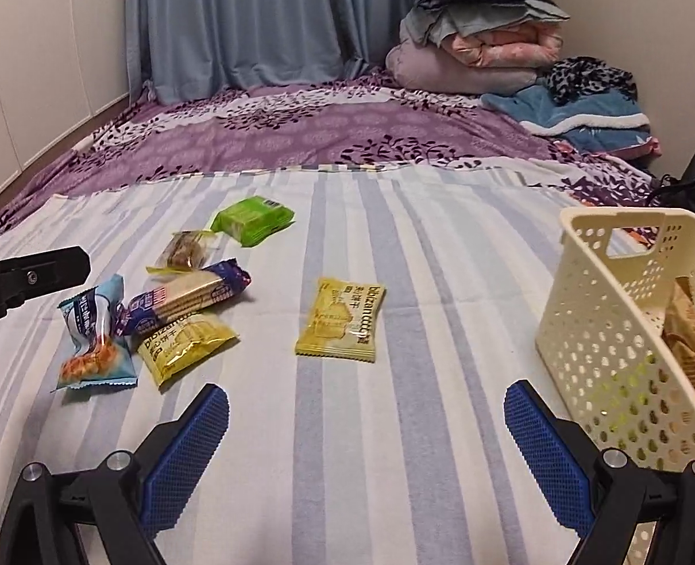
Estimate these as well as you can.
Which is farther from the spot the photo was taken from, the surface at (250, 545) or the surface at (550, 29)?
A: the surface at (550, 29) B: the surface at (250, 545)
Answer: A
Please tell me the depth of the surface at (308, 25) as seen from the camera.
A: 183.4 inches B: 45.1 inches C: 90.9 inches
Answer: B
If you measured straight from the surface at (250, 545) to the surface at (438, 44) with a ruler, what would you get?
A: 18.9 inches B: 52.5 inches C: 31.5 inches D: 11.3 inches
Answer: B
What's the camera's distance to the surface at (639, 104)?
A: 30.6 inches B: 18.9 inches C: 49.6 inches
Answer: A
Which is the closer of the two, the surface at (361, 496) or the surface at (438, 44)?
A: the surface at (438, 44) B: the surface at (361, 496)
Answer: B
